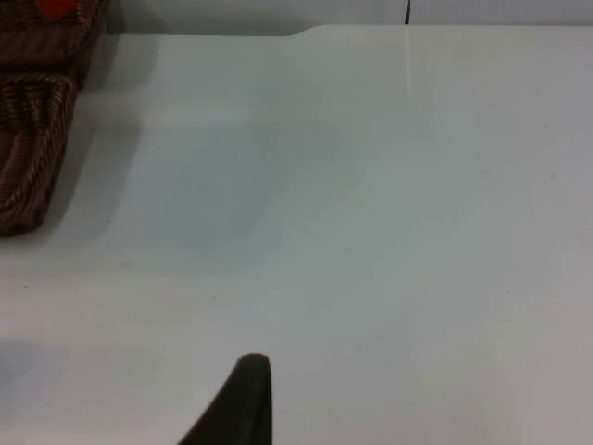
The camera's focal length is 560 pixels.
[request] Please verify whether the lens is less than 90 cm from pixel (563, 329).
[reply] Yes
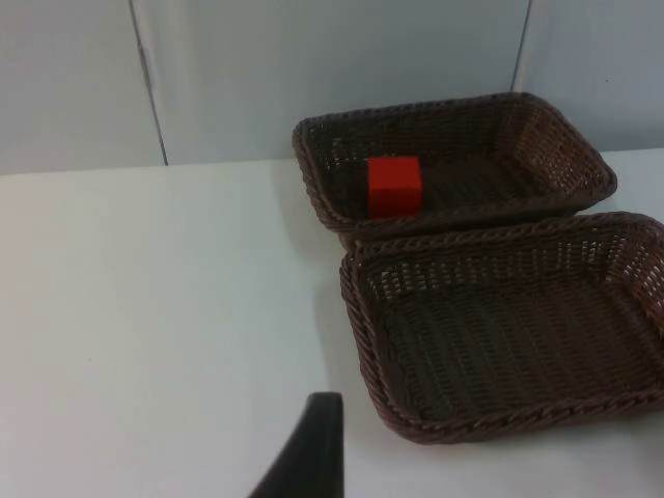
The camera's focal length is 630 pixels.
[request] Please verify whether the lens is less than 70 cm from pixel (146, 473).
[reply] Yes
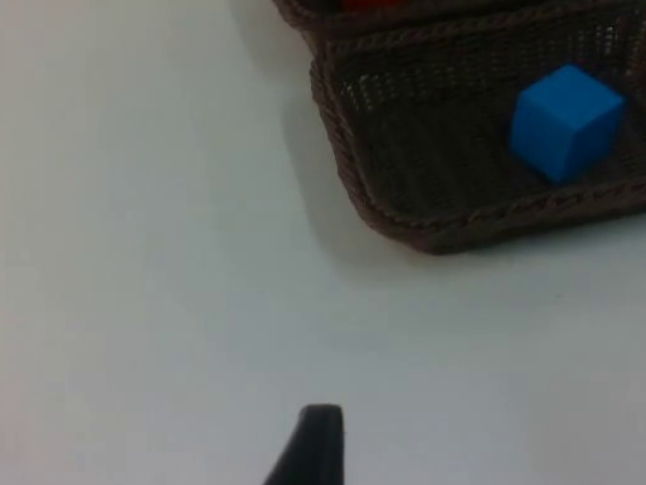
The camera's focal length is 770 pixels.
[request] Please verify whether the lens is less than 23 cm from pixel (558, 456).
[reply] No
